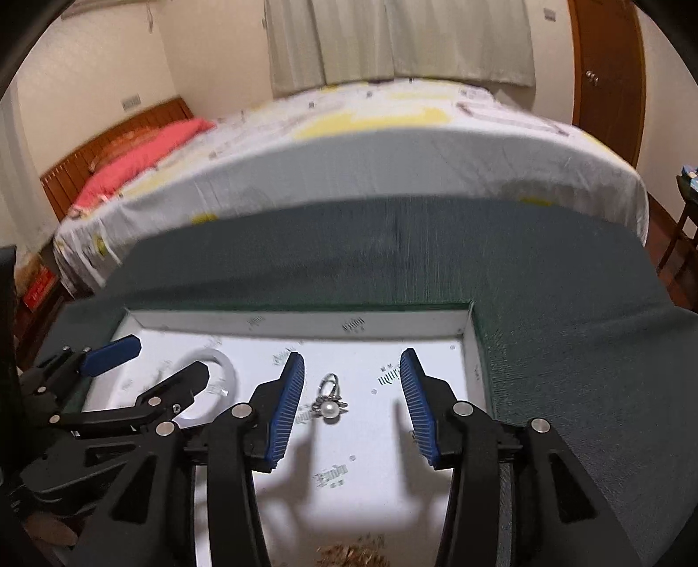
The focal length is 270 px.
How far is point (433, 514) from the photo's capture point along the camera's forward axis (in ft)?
0.319

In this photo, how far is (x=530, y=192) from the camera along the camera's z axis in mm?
308

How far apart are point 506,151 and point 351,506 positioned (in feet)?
1.347

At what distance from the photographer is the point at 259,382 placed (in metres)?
0.174

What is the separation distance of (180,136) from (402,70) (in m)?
1.298

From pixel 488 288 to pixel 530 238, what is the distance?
109 mm

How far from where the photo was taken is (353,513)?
106mm

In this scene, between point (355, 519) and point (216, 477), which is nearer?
point (216, 477)

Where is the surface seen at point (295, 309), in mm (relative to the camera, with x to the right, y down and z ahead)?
(-36, 17, 178)

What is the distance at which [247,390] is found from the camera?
0.559ft

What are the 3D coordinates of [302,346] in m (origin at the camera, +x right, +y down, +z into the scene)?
(-0.033, 0.045, 0.190)

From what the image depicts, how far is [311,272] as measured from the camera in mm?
270

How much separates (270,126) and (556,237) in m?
0.698

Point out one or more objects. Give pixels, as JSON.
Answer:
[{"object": "pearl ring", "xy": [330, 400]}]

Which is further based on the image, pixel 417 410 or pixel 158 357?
pixel 158 357

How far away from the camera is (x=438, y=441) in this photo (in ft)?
0.209

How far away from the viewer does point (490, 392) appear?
0.372ft
